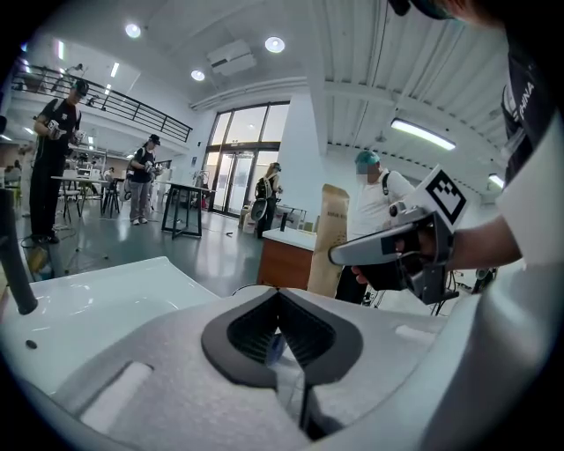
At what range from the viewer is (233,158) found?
4.384m

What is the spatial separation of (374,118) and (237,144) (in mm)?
4250

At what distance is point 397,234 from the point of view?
0.373 feet

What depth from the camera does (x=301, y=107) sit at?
3.210 metres

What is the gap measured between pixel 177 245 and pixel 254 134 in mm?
4402

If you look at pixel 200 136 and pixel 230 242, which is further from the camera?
pixel 200 136

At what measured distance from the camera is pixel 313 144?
3.236 meters

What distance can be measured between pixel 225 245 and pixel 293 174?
2552 millimetres

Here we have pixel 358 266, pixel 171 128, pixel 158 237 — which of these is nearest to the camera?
pixel 358 266

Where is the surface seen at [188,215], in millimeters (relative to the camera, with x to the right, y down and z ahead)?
(-1595, -141, 2039)

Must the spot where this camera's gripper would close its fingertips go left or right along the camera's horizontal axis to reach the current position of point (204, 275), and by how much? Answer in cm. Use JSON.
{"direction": "left", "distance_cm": 67.3}

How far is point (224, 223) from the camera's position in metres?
3.303

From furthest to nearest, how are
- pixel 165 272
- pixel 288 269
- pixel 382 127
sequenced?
1. pixel 382 127
2. pixel 288 269
3. pixel 165 272

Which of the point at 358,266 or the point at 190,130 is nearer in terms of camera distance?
the point at 358,266

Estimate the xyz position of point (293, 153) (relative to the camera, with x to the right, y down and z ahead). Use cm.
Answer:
(35.0, -192.7, 341.0)

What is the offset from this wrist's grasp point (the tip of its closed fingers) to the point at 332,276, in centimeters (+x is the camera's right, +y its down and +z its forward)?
(5.9, 1.5, 4.8)

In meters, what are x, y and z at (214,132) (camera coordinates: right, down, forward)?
(-2.789, -3.874, 4.673)

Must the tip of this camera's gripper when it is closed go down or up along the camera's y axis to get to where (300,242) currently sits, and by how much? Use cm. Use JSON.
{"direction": "down", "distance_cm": 8.5}

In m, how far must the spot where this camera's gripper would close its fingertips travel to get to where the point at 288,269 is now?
0.878

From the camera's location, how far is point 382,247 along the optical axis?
120 mm

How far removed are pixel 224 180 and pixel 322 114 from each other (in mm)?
3914

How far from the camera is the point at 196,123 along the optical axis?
14.887 feet

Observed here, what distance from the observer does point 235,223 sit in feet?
11.851

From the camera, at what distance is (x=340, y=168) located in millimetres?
3095

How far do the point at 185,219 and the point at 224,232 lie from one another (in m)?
1.108

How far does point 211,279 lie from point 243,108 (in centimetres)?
604.9
